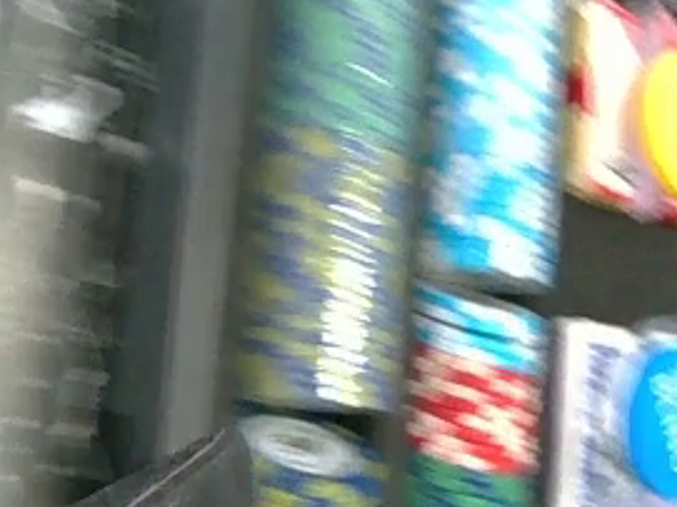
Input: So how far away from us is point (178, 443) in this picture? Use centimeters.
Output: Approximately 26.0 centimeters.
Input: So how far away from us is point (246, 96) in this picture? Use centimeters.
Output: Approximately 27.7 centimeters.
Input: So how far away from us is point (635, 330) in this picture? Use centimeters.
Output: Approximately 34.6 centimeters.
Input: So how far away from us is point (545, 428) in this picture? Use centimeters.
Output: Approximately 31.9 centimeters.
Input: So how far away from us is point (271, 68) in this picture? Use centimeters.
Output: Approximately 28.2 centimeters.
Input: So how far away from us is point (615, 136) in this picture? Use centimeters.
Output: Approximately 33.9 centimeters.
